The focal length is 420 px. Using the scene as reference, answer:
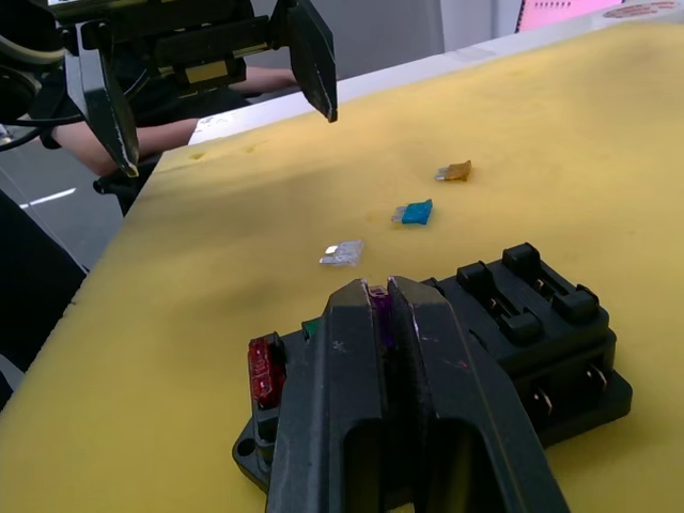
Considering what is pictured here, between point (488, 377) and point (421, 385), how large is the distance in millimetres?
11

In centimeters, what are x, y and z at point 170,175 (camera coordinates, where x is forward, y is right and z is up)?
(37.4, -15.8, 7.1)

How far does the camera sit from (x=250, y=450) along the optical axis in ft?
0.38

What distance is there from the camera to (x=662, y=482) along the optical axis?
9.4 cm

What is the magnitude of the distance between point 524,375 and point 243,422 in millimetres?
83

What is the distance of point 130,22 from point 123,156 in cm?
7.9

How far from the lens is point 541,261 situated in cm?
12.4

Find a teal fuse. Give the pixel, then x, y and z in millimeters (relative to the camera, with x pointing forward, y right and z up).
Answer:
(415, 211), at (215, 36, 22)

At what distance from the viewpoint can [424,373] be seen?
2.54 inches

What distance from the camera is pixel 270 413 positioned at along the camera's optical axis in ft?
0.30

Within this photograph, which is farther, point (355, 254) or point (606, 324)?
point (355, 254)

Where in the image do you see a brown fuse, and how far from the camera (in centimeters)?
[455, 170], 24.2 centimeters

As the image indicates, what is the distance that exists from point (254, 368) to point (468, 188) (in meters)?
0.17

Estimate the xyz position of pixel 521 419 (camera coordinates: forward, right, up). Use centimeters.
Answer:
(6.2, 2.6, -2.4)

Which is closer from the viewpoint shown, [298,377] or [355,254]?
[298,377]

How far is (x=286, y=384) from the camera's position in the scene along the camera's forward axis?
67 millimetres

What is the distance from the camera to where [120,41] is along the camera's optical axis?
0.595ft

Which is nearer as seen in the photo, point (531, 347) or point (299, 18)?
point (531, 347)

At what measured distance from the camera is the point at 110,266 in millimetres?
246
